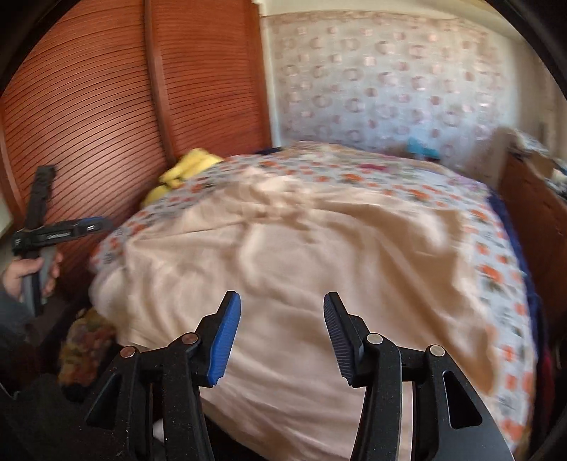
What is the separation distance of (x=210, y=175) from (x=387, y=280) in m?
0.541

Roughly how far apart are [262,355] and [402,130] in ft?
6.892

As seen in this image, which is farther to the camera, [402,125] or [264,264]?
[402,125]

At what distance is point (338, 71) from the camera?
1.538 m

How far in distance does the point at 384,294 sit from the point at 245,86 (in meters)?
1.412

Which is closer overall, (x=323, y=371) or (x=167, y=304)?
(x=323, y=371)

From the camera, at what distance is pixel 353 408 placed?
0.145m

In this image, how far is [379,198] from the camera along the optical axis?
41.4 centimetres

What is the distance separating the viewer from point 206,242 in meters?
0.350

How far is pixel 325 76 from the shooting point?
162.0 cm

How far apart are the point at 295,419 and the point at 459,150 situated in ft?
7.214

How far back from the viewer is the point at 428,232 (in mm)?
326

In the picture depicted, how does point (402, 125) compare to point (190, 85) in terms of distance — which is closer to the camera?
point (190, 85)

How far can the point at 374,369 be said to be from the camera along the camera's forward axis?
0.059 m

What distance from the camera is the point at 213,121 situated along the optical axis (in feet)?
3.399

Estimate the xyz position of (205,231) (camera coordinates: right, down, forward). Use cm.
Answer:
(-13.5, -2.2, 37.4)

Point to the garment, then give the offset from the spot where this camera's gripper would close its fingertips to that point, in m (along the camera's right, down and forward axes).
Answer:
(301, 248), offset (0.026, -0.029, 0.192)

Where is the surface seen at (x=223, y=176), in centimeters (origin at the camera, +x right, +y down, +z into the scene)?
(-16.4, -18.8, 58.5)
